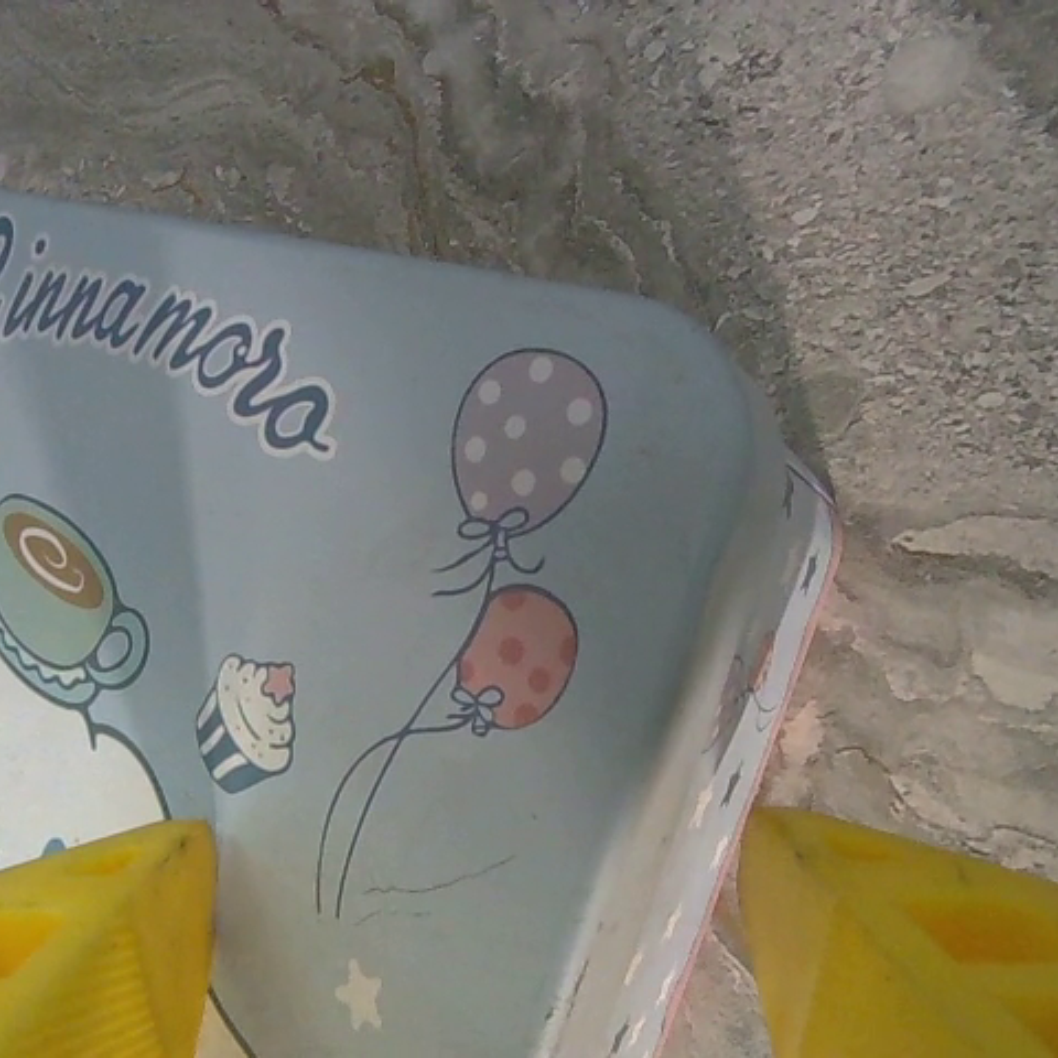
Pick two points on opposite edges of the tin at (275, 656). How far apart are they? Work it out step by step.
Physical size ~ 8.3 cm
Endpoints: (215, 1003), (347, 250)
Size in pixels = sqrt((347 - 215)**2 + (1003 - 250)**2) = 764 px
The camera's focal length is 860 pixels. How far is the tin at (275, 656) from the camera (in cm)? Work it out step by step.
Distance from the camera = focal length * physical size / size in pixels = 860 * 8.3 / 764 = 9.3 cm
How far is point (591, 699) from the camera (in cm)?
7.5
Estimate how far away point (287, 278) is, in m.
0.097
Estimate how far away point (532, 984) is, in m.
0.075
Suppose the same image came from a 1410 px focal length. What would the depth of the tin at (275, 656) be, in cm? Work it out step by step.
Distance from the camera = focal length * physical size / size in pixels = 1410 * 8.3 / 764 = 15.3 cm
